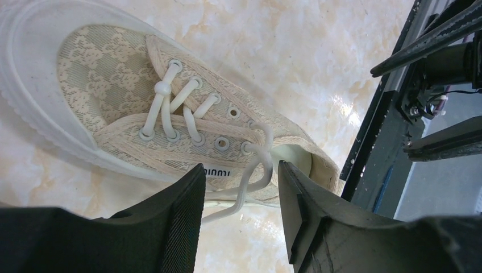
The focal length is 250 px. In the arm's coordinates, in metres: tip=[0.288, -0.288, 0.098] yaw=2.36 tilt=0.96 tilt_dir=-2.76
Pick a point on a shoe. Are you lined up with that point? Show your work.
Shoe: pixel (96, 72)
Spot straight below the gripper: (245, 168)
Gap right in the picture ≈ -0.078 m
Gap up in the picture ≈ 0.056 m
Picture right, in the arm's axes = (cos(yaw), sin(yaw)) = (cos(2.36), sin(2.36)) = (-0.710, 0.704)
Picture up, in the arm's axes = (-sin(yaw), cos(yaw)) = (-0.704, -0.710)
Move = gap right × picture right + gap up × picture up = -0.078 × (-0.710, 0.704) + 0.056 × (-0.704, -0.710) = (0.016, -0.095) m
Goal = tip + move = (0.288, -0.288) + (0.016, -0.095) = (0.304, -0.383) m
Length of the move = √(0.016² + (-0.095)²) = 0.096 m
Lined up (within 0.02 m)? 0.096 ≥ 0.02, so no
